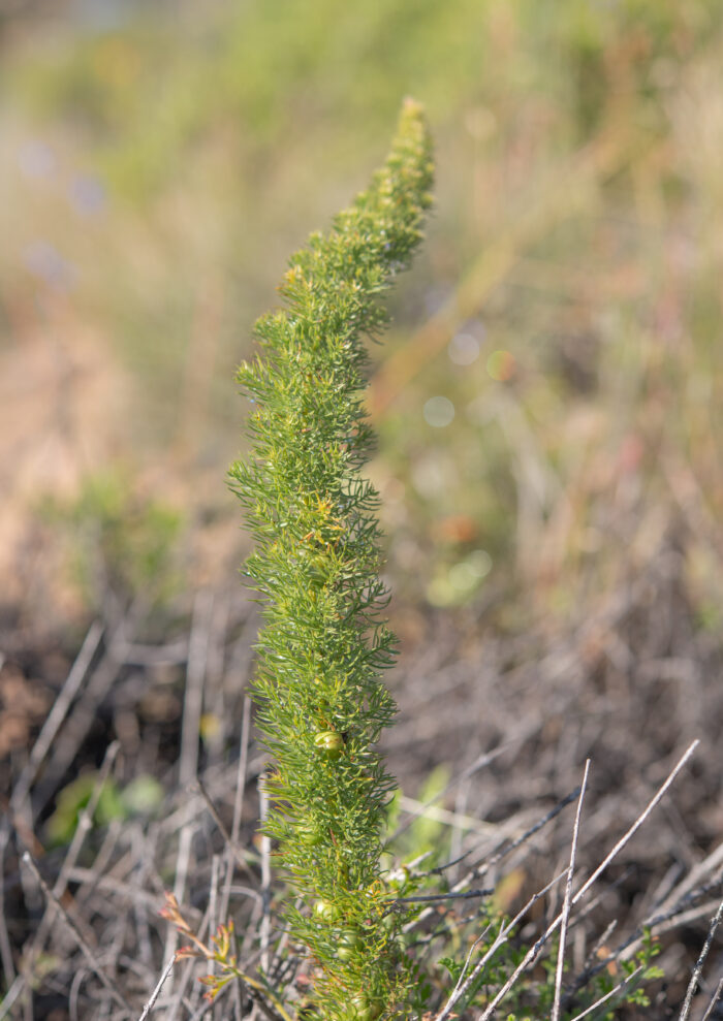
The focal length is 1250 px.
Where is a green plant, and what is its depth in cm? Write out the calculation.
Location: (331, 584)
Edges: (331, 1012), (411, 101)
Apparent size = √((411 - 331)² + (1012 - 101)²) = 915 px
Real size ≈ 35.0 cm
Distance = focal length × real size / apparent size = 1250 × 35.0 / 915 = 47.8 cm
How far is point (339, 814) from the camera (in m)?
0.477
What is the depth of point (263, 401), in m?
0.480
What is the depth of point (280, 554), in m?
0.476
